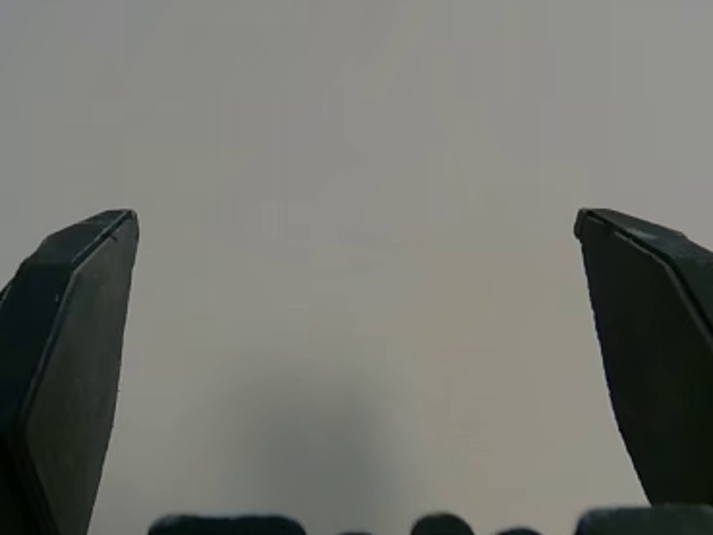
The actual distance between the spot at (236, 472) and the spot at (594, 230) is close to 125 millimeters.
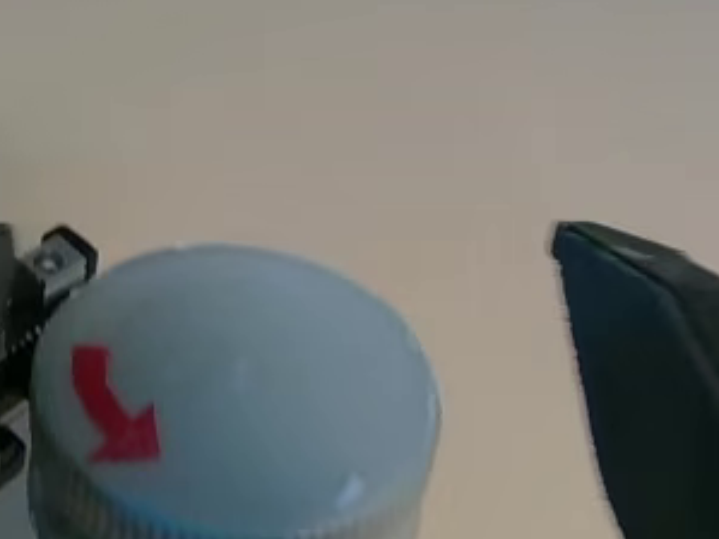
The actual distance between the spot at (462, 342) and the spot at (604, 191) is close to 162 millimeters.
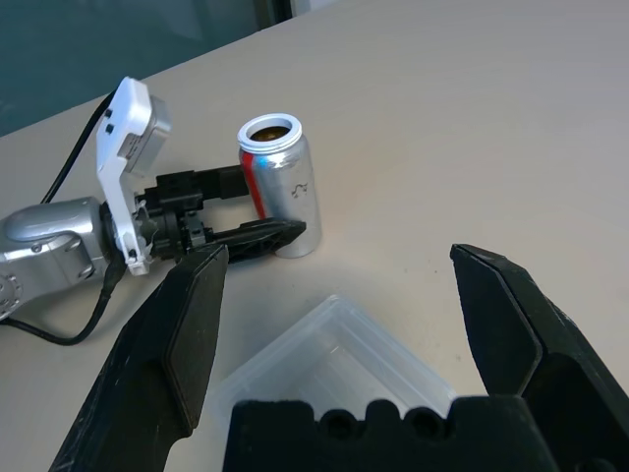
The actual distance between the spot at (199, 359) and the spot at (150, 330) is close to 17 millimeters.
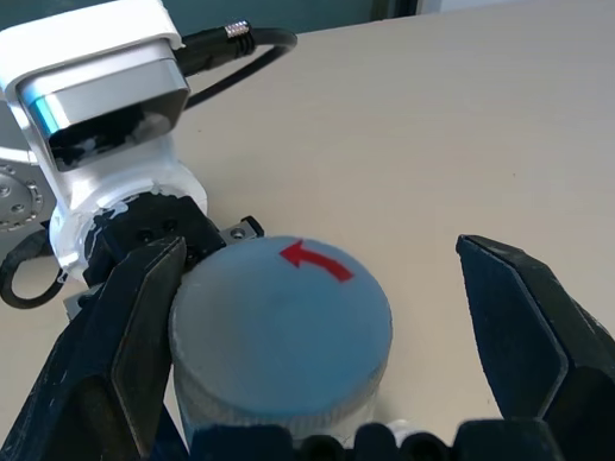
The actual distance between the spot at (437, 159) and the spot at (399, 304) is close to 209 millimeters.
